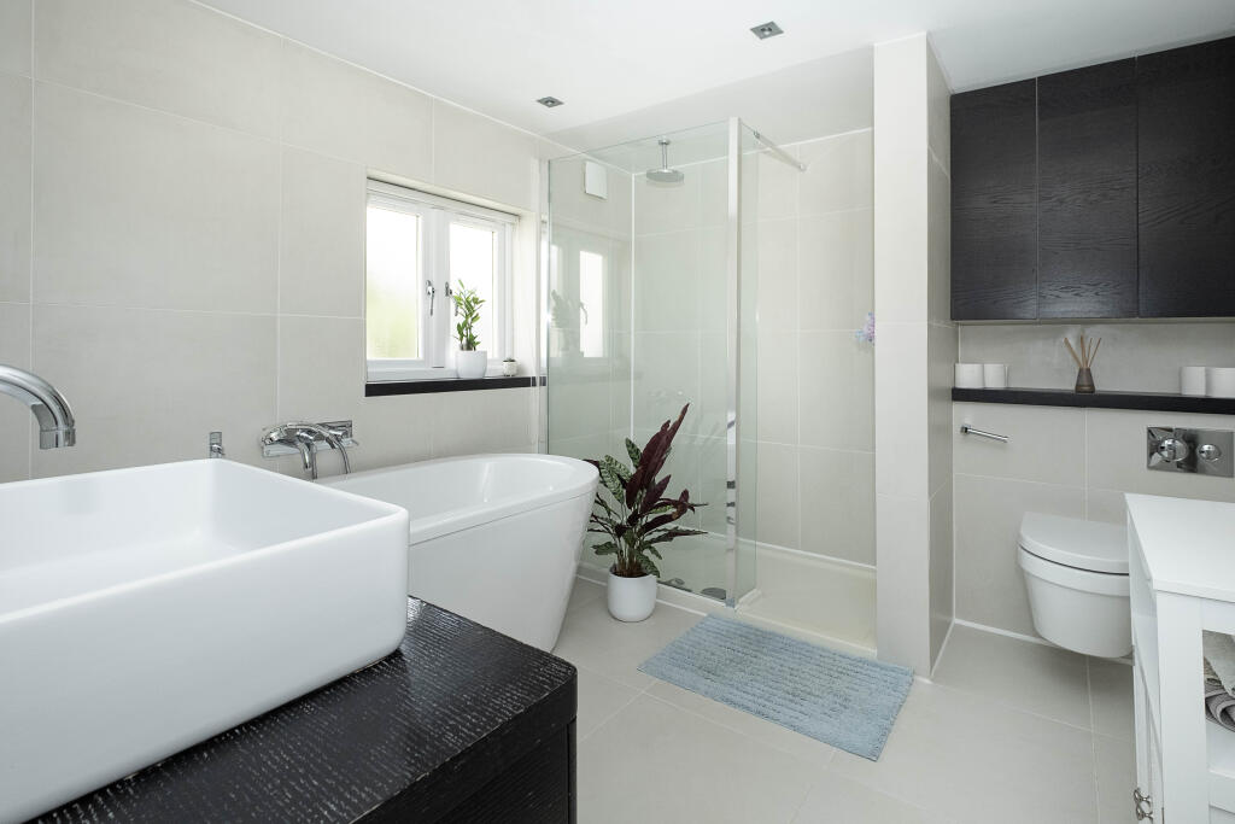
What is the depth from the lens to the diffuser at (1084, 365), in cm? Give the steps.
Edge pixels: (1083, 332), (1083, 394)
True size across the line of sight ≈ 24.0 cm
Size in pixels = 394 - 332 = 62 px
Focal length ≈ 510 px
Depth = focal length · true size / size in pixels = 510 · 24.0 / 62 = 197.4 cm
